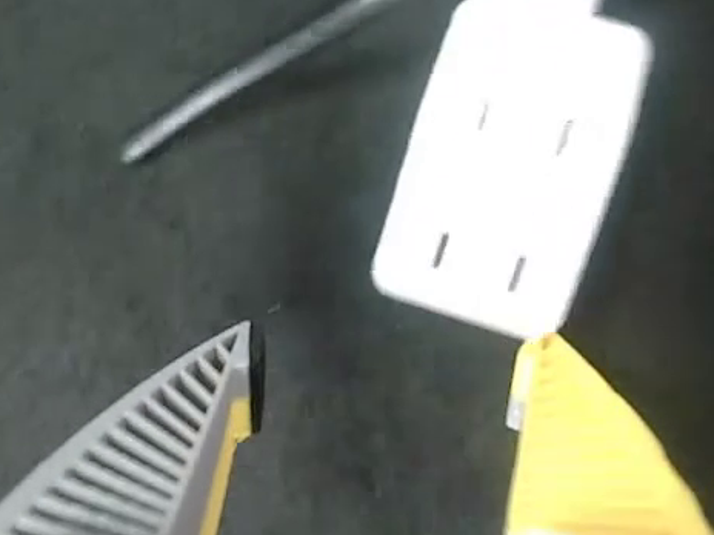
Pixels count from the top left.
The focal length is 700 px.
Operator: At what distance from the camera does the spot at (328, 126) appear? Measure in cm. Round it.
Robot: 12
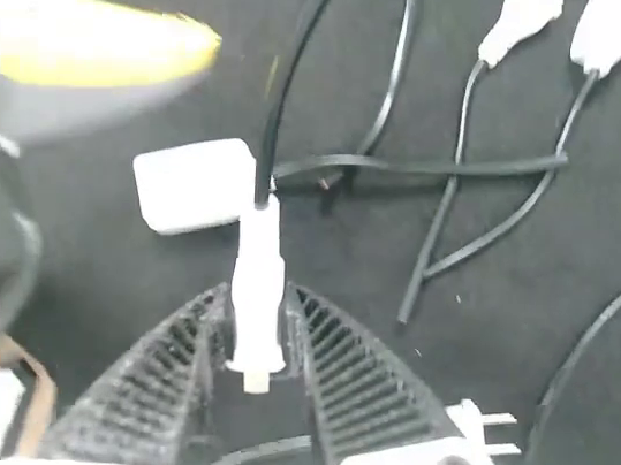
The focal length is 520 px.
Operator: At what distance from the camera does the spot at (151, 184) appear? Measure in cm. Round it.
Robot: 22
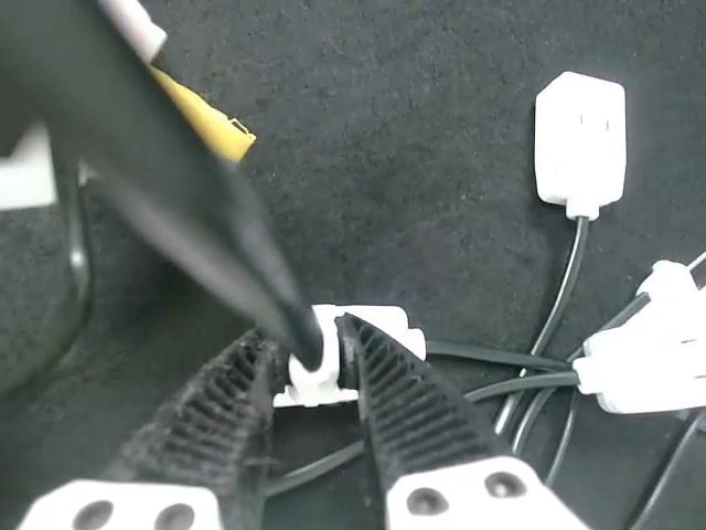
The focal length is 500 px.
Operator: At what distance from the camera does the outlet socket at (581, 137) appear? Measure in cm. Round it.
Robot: 19
